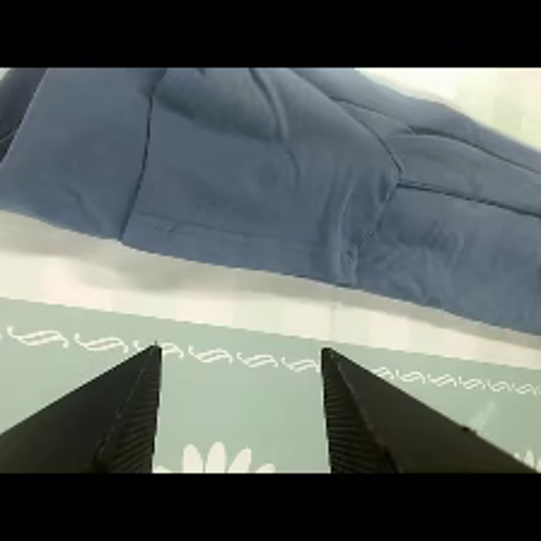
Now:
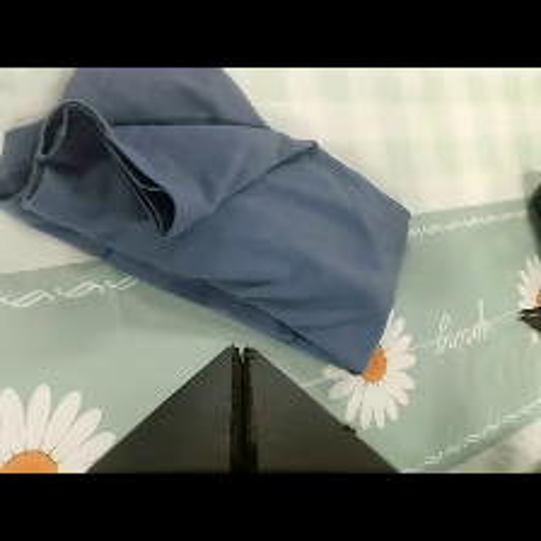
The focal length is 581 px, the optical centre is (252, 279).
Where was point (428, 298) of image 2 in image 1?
out of view
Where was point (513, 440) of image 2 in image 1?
out of view
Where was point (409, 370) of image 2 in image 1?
out of view
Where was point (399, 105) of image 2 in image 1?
out of view
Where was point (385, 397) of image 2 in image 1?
out of view
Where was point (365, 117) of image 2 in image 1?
out of view
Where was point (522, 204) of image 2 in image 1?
out of view
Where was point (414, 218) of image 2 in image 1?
out of view
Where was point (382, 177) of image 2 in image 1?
out of view
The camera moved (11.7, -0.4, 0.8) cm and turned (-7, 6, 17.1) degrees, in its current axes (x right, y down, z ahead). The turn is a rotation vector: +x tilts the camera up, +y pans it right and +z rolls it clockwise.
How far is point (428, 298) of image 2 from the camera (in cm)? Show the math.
Match in image 1: out of view, so can't triangulate
Estimated depth ≈ 59.5 cm
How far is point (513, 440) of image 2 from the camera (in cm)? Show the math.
Match in image 1: out of view, so can't triangulate
Estimated depth ≈ 65.1 cm
